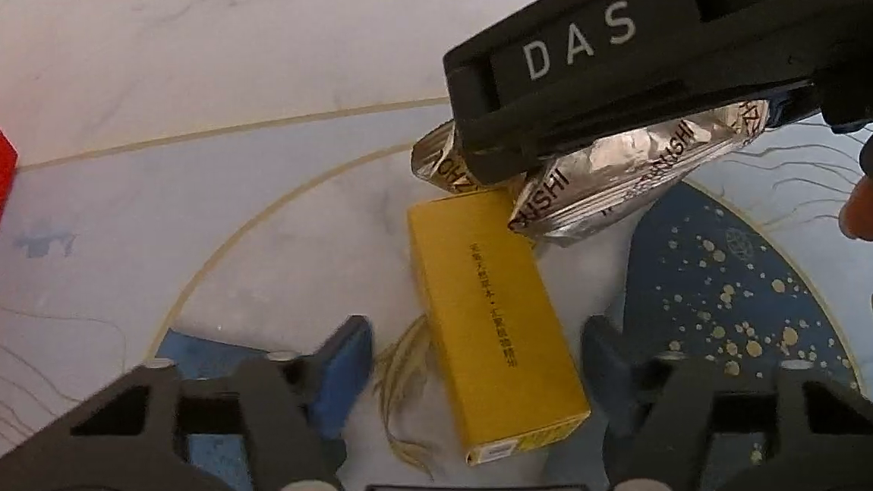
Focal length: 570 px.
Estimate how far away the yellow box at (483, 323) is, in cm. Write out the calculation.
Physical size ≈ 3.2 cm
Opposite edges: (432, 338), (552, 305)
Size in pixels = sqrt((552 - 432)^2 + (338 - 305)^2) = 124 px
Depth = focal length * physical size / size in pixels = 570 * 3.2 / 124 = 14.7 cm
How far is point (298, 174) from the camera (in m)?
0.202
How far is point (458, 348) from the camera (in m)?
0.136
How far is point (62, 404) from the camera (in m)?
0.142
